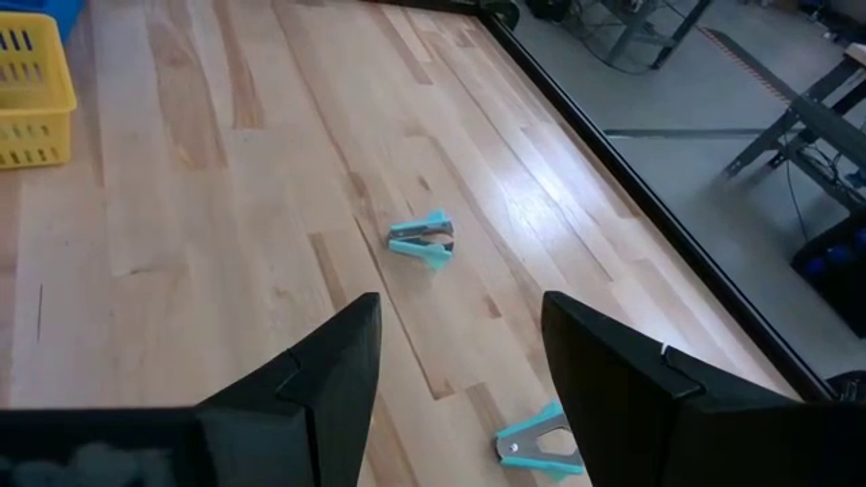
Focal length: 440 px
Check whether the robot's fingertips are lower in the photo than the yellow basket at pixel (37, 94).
Yes.
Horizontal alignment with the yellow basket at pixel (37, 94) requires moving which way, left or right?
left
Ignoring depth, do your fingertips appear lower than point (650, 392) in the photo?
No.
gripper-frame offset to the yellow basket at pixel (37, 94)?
Left 32.2 cm, up 4.4 cm, forward 26.8 cm.
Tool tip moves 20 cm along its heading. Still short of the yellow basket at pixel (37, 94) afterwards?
Yes.
